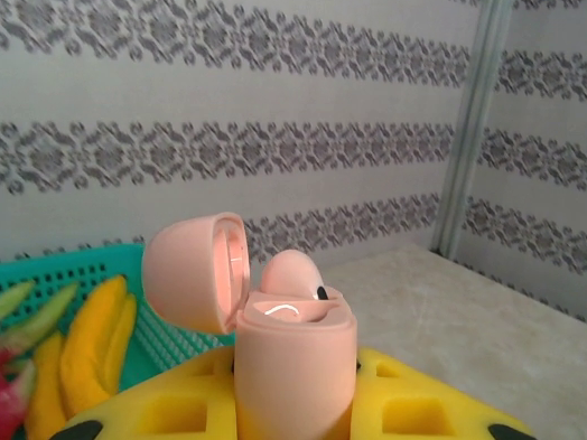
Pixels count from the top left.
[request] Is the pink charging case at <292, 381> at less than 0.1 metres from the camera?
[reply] yep
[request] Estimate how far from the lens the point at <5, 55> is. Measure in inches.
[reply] 15.3 inches
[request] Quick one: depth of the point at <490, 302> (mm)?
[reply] 672 millimetres
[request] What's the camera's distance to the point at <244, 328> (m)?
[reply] 0.069 metres
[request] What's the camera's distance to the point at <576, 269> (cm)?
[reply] 71.7 centimetres
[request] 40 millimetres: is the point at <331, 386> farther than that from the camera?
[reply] yep
